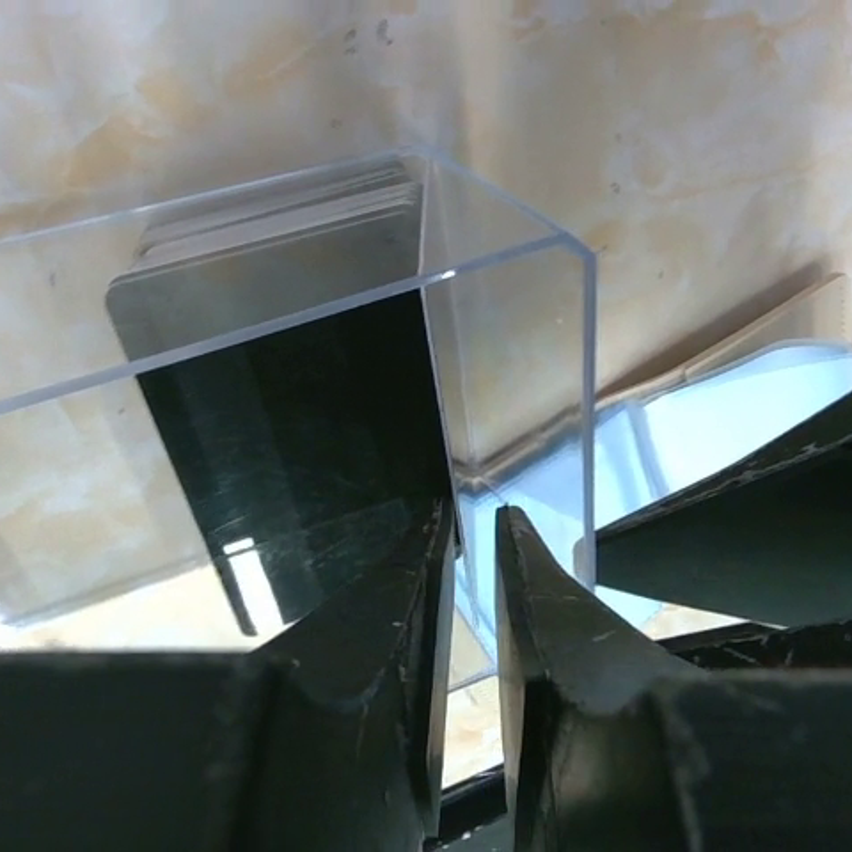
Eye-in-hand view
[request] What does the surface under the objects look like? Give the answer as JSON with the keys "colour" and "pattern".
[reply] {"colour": "cream and tan", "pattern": "marbled"}
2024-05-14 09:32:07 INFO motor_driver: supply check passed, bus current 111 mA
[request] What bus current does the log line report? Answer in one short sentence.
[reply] The log line reports a bus current of 111 mA.
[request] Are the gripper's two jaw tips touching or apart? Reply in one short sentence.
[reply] The two jaw tips are slightly apart.
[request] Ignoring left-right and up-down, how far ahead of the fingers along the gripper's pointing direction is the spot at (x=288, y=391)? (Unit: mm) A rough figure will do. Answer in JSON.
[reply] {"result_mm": 14}
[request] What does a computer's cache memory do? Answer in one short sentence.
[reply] It keeps frequently used data close to the processor so it can be reached faster.
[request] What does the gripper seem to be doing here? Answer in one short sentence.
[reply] It seems to be reaching toward a clear plastic box, perhaps to grip its wall or something beside it.
